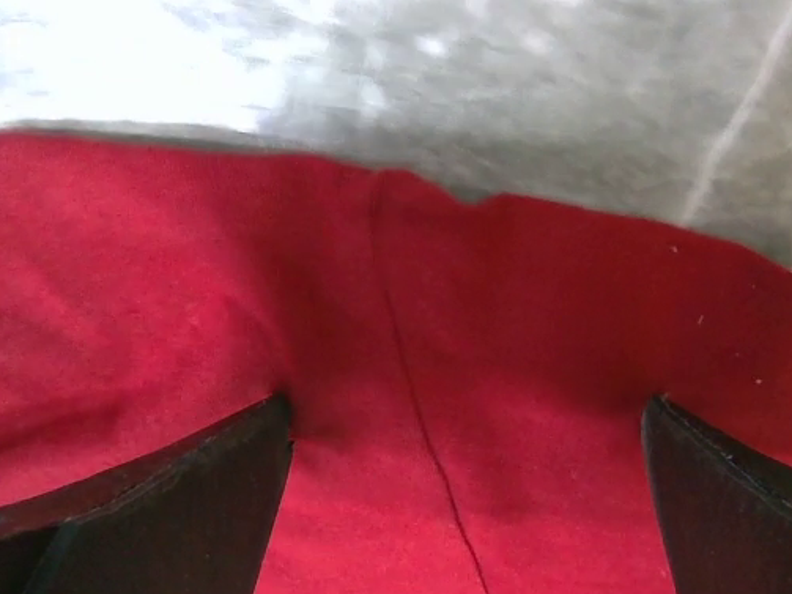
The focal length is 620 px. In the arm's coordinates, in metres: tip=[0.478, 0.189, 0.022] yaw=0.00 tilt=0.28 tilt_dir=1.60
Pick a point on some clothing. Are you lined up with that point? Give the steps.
Clothing: pixel (465, 564)
Spot straight below the gripper: (464, 414)
Error right in the picture ≈ -0.001 m
Error up in the picture ≈ -0.057 m
Picture right, in the arm's axes = (cos(yaw), sin(yaw)) = (cos(0.00), sin(0.00)) = (1.000, 0.000)
Picture up, in the arm's axes = (-sin(yaw), cos(yaw)) = (0.000, 1.000)
Move = error right × picture right + error up × picture up = -0.001 × (1.000, 0.000) + (-0.057) × (0.000, 1.000) = (-0.001, -0.057) m
Goal = tip + move = (0.478, 0.189) + (-0.001, -0.057) = (0.477, 0.132) m
Length of the move = √((-0.001)² + (-0.057)²) = 0.057 m
Lined up (within 0.02 m)? 0.057 ≥ 0.02, so no
